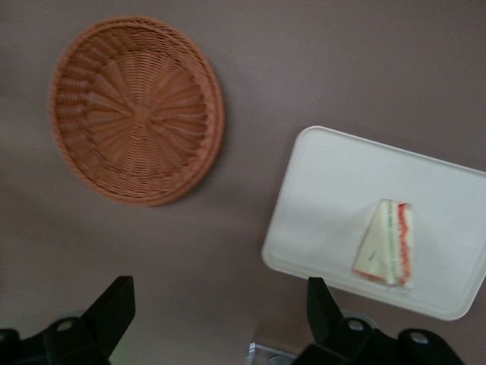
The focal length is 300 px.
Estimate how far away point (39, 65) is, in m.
0.52
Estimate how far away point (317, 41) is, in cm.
47.2
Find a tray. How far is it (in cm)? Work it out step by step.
Position in the image: (333, 191)
Edges: (363, 296), (407, 151)
Size in pixels = sqrt((407 - 363)^2 + (296 - 151)^2) = 152 px
Real size: about 26.7 cm
Depth = focal length * real size / size in pixels = 300 * 26.7 / 152 = 52.7 cm
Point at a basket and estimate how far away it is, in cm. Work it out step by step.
Position in the image: (137, 111)
Edges: (137, 17), (137, 204)
Size in pixels = 204 - 17 = 187 px
Real size: about 29.3 cm
Depth = focal length * real size / size in pixels = 300 * 29.3 / 187 = 47.0 cm
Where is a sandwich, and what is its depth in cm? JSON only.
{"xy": [387, 243], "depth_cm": 51.3}
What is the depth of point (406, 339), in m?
0.09
